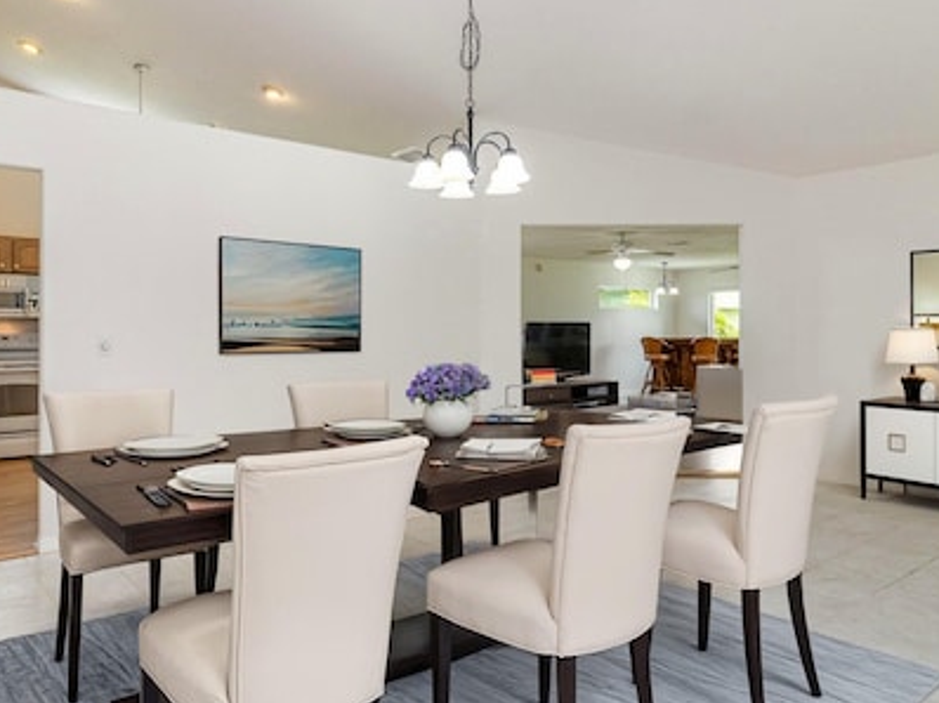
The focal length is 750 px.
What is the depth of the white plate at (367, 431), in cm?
263.1
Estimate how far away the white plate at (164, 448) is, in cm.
232.8
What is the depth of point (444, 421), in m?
2.607
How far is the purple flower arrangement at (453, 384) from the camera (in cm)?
259.2
